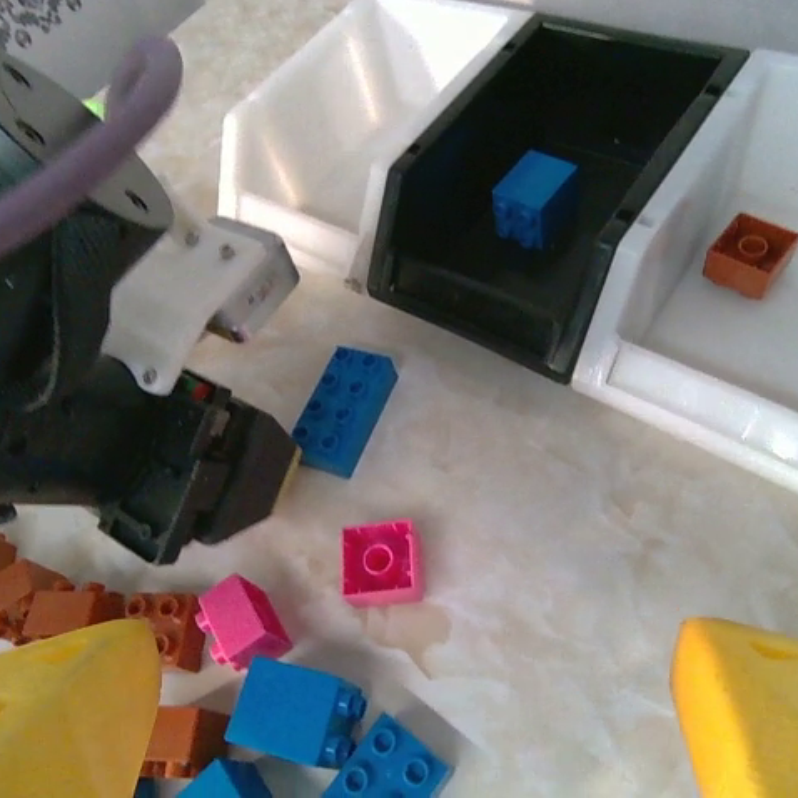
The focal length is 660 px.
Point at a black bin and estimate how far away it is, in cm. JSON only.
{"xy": [663, 97], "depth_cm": 34.7}
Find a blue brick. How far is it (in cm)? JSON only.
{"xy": [535, 197], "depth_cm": 35.3}
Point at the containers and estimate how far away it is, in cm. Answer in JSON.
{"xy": [296, 147], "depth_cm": 41.8}
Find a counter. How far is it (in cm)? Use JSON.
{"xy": [630, 566], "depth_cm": 27.9}
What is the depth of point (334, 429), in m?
0.323
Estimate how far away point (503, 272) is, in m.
0.372
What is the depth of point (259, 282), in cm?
24.0
